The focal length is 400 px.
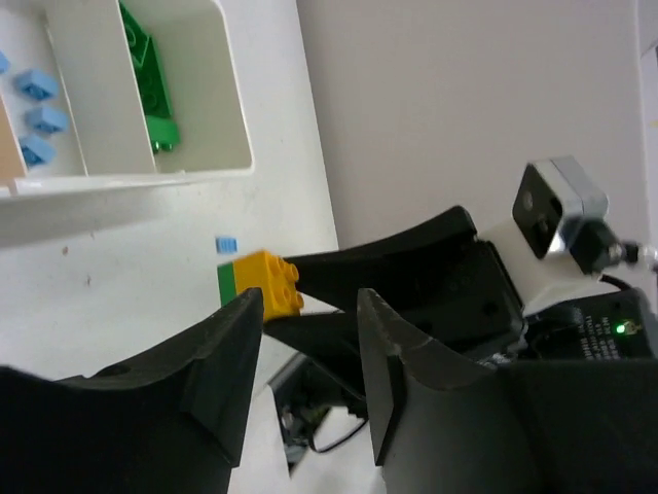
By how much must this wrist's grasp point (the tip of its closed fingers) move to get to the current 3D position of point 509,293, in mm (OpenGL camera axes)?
(100, -5, -61)

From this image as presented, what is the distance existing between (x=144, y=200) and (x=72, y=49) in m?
0.120

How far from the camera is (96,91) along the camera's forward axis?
10.56 inches

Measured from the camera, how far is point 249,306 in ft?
0.402

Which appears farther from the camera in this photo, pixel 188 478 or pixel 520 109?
pixel 520 109

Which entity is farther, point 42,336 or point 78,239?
point 78,239

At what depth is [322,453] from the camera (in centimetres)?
60.1

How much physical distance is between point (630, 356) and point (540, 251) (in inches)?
3.21

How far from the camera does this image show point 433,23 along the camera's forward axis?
0.720 m

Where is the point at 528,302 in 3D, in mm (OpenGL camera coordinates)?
(106, -26, -214)

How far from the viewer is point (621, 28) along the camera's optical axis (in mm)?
632

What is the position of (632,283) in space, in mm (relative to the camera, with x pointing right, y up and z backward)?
(526, -54, -693)

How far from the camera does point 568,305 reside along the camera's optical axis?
9.90 inches

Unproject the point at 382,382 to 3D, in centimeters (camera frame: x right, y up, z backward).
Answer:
(1.1, -2.9, -8.8)

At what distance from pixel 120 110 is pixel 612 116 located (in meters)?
0.731

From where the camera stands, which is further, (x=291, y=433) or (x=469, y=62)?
(x=469, y=62)

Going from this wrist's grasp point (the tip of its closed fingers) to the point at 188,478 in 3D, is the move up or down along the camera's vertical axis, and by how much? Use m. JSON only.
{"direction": "down", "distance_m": 0.026}

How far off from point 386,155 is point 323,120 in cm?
14.9

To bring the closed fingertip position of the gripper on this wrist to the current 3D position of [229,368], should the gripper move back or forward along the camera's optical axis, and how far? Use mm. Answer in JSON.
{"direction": "back", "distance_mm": 53}

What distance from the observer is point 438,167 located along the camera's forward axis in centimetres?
76.1

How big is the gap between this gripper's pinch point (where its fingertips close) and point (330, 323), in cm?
6.4

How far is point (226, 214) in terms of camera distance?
45.6cm

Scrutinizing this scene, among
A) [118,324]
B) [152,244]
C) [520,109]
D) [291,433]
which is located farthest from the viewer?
[520,109]

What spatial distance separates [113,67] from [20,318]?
0.552 feet

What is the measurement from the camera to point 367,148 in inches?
31.44

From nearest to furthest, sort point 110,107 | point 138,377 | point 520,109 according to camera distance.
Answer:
point 138,377, point 110,107, point 520,109

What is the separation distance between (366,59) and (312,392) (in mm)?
612
